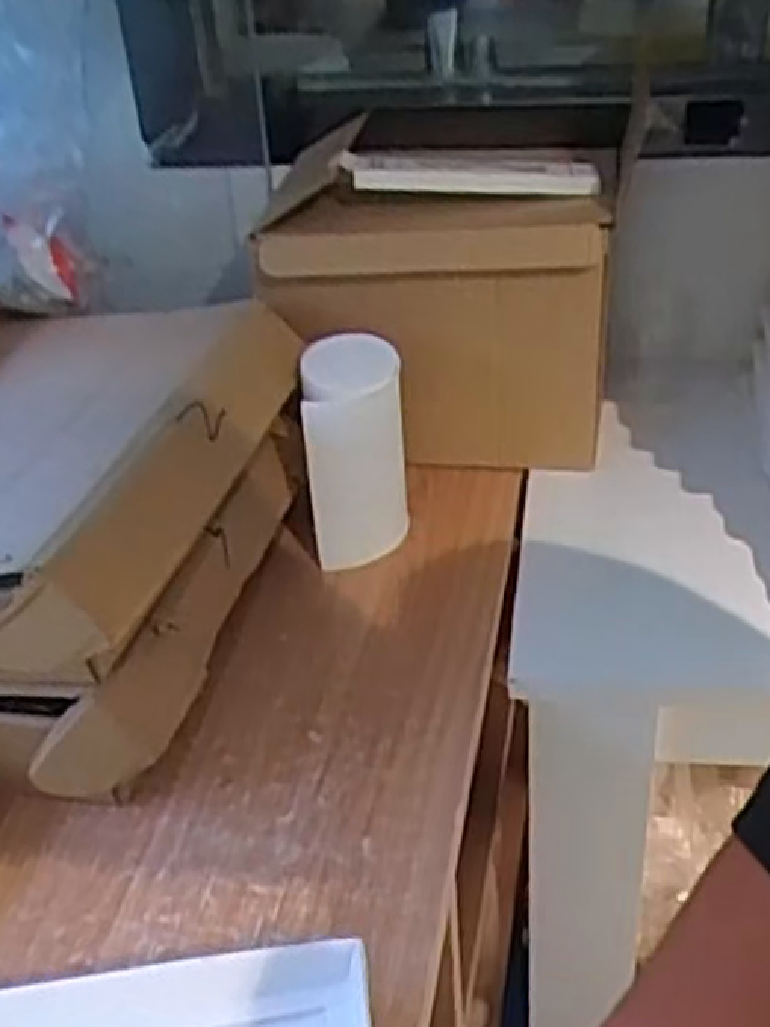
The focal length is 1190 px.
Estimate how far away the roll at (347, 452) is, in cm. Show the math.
Opposite edges: (347, 332), (359, 567)
Real span ≈ 16.0 cm
Span in the image = √((359 − 347)² + (567 − 332)²) = 235 px
Depth = focal length × real span / span in the image = 1190 × 16.0 / 235 = 81.0 cm
